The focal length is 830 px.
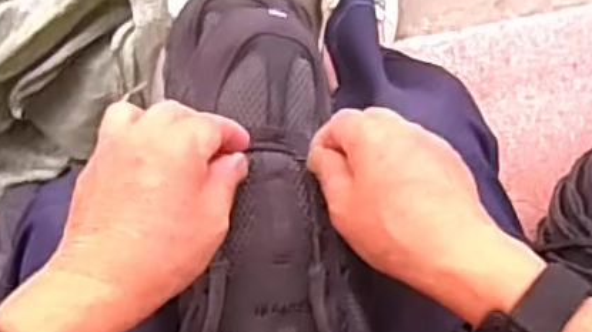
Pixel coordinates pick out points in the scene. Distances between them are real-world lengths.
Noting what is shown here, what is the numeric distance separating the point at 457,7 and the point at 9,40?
19.11 inches

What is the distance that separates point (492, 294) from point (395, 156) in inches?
3.31

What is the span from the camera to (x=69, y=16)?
77.3 cm

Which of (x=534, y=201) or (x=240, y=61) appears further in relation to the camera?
(x=534, y=201)

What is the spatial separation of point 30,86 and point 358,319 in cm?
48.2

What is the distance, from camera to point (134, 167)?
36.6 centimetres

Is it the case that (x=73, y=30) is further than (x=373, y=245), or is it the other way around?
(x=73, y=30)

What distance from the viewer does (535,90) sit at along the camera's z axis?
939 millimetres

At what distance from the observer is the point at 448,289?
0.35m

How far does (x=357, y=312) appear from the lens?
0.46 meters

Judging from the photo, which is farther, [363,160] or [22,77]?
[22,77]

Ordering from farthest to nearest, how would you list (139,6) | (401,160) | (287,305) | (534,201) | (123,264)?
(534,201)
(139,6)
(287,305)
(401,160)
(123,264)

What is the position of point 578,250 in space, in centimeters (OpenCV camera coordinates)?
(27.7, 8.2, 79.0)

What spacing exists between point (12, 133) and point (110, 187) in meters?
0.55

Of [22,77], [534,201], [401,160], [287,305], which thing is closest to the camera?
[401,160]

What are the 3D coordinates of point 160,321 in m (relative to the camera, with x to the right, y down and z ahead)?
(-0.075, 0.086, 0.466)

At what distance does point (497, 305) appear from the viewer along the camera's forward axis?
1.117ft

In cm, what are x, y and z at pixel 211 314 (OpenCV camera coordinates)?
(-4.3, 7.7, 43.2)

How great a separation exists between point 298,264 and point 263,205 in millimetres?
37

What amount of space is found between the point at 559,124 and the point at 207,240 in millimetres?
656

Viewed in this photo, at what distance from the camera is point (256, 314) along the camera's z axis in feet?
1.47

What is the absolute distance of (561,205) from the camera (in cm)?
82.8

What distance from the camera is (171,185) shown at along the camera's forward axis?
14.35 inches
